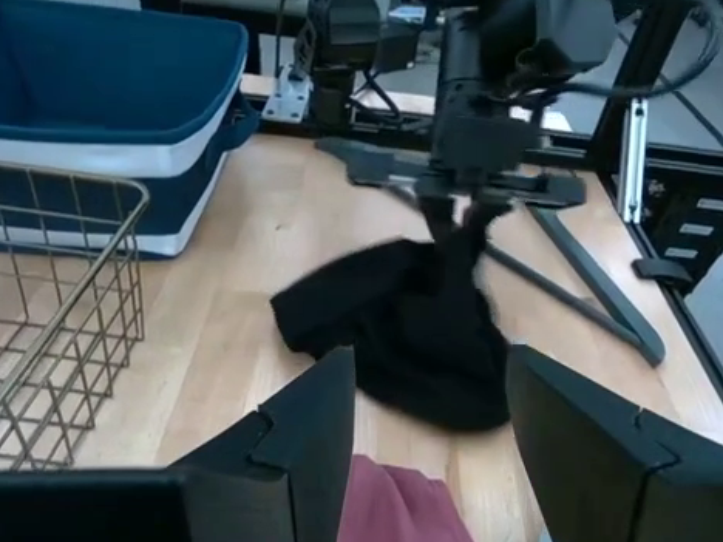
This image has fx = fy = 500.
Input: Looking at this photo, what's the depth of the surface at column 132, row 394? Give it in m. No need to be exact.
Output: 0.35 metres.
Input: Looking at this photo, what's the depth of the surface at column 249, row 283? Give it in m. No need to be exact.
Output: 0.44 metres.
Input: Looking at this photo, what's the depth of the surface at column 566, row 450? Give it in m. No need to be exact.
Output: 0.08 metres.
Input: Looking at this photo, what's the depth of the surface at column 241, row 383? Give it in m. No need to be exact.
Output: 0.37 metres.
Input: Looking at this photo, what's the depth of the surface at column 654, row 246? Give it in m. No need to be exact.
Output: 0.70 metres.
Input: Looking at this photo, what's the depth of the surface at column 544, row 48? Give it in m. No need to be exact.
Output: 0.29 metres.
